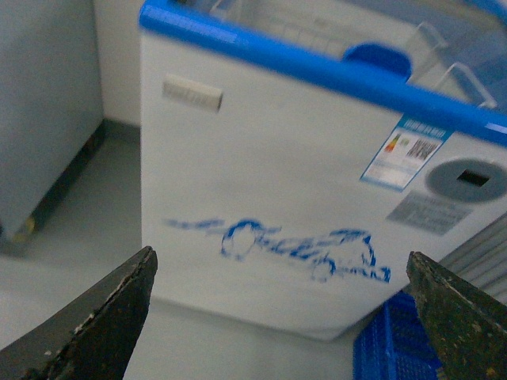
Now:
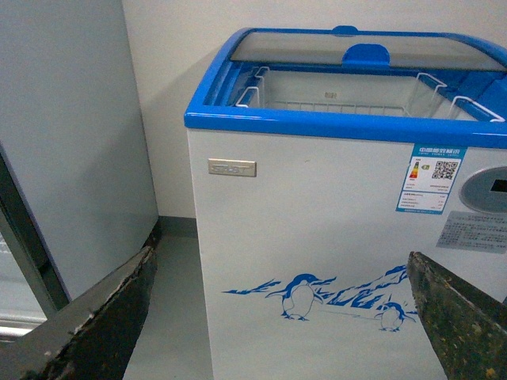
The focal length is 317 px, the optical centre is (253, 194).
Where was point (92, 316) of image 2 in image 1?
on the gripper
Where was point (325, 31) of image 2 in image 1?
out of view
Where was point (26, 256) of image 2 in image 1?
out of view
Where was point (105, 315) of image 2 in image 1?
on the gripper
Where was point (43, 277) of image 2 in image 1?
out of view
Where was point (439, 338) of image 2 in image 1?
on the gripper
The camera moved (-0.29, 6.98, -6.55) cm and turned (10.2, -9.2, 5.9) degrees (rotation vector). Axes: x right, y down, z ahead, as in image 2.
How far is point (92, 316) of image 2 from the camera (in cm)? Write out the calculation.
Match in image 1: it moves with the camera, so can't triangulate
Estimated depth ≈ 6.8 cm
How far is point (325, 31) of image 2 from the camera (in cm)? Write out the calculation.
Match in image 1: out of view, so can't triangulate
Estimated depth ≈ 81.1 cm
